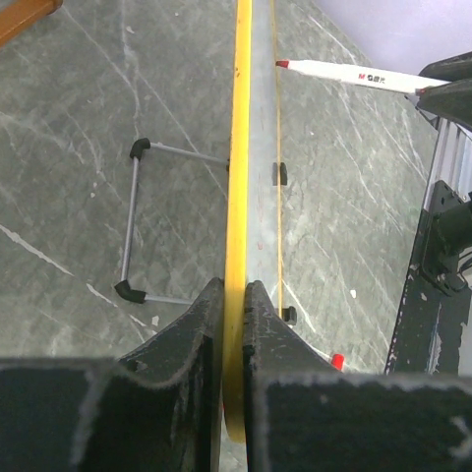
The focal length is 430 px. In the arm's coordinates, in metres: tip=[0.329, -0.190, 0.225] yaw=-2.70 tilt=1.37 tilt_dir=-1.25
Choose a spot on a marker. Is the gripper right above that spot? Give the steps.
Marker: at (390, 81)
Where the gripper would land: (95, 368)
Error right in the image ≈ 0.078 m
Error up in the image ≈ 0.126 m
Image right, in the arm's axes = (cos(yaw), sin(yaw)) = (cos(-2.70), sin(-2.70)) = (-0.904, -0.427)
Image up, in the arm's axes = (-sin(yaw), cos(yaw)) = (0.427, -0.904)
Move = error right × image right + error up × image up = 0.078 × (-0.904, -0.427) + 0.126 × (0.427, -0.904) = (-0.017, -0.147) m
Target = tip + move = (0.329, -0.190) + (-0.017, -0.147) = (0.312, -0.337) m
Length of the move = √((-0.017)² + (-0.147)²) = 0.148 m
Lined up (within 0.02 m)? 0.148 ≥ 0.02, so no
